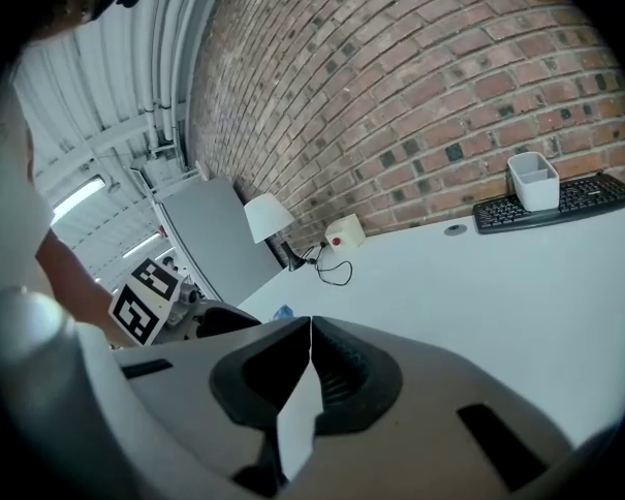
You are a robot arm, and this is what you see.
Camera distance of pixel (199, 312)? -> 18.8 centimetres.
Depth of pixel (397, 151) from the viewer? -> 36.7 centimetres.
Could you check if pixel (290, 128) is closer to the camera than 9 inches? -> No.
